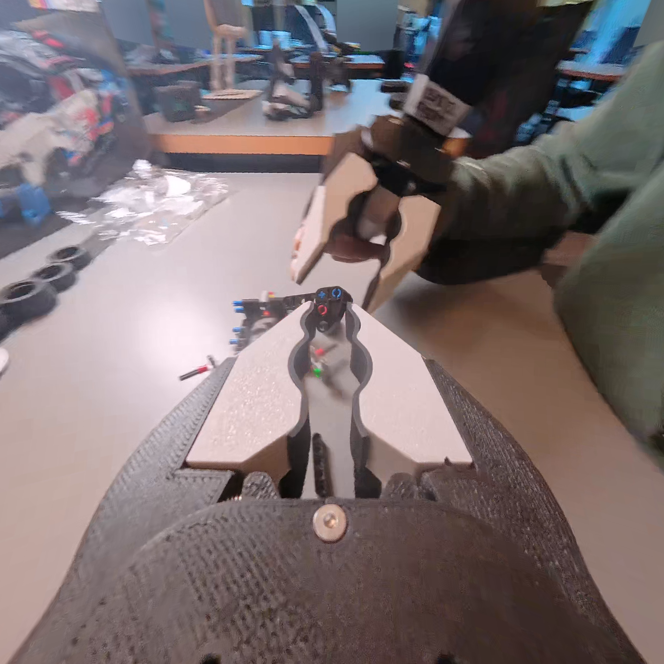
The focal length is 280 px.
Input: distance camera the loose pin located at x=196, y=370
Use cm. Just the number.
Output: 24.0
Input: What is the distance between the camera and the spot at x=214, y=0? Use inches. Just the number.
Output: 30.9
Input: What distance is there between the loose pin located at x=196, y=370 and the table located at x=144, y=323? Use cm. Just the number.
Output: 9.5
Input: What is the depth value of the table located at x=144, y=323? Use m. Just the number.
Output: 0.282
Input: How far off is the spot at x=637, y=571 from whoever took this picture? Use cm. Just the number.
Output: 15.0
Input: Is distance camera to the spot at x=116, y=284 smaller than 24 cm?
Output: No.
